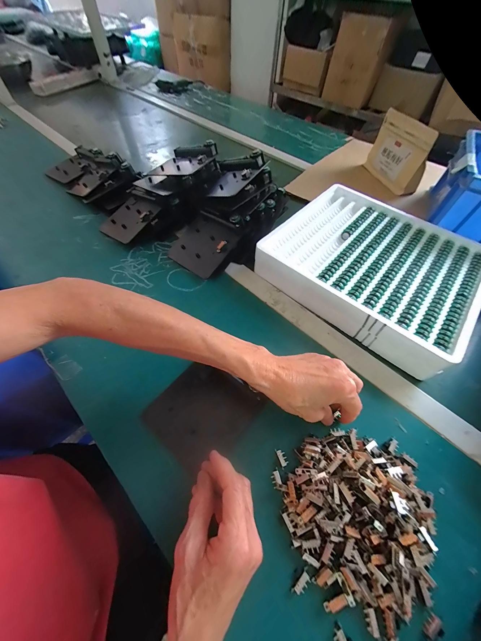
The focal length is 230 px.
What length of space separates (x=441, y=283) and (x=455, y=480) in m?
0.27

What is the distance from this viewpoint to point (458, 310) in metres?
0.34

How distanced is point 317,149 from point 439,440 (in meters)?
0.86

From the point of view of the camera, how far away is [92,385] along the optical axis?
1.032 feet

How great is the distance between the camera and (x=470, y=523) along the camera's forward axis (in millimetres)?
238

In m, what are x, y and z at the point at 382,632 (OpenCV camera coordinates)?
(0.119, 0.262, 0.194)

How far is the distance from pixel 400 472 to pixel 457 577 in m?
0.09

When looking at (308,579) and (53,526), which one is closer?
(308,579)

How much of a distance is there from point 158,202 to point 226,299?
0.25 m

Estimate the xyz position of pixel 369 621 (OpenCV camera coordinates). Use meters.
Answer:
(0.110, 0.256, 0.197)

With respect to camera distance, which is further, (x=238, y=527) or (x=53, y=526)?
(x=53, y=526)

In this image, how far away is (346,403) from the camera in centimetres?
23.5

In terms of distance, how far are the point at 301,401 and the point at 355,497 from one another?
0.10m

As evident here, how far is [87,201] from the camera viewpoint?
513mm

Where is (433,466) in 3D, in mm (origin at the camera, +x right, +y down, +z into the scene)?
(223, 169, 267)

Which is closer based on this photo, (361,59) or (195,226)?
(195,226)

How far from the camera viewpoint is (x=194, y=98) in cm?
97.7

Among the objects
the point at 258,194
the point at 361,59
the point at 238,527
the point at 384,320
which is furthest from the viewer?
the point at 361,59

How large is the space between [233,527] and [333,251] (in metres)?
0.40

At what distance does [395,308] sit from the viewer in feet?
1.10

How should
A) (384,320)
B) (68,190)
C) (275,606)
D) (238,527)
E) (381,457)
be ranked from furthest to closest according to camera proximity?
1. (68,190)
2. (384,320)
3. (381,457)
4. (275,606)
5. (238,527)

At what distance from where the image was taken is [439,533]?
9.33 inches

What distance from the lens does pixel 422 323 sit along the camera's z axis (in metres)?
0.32
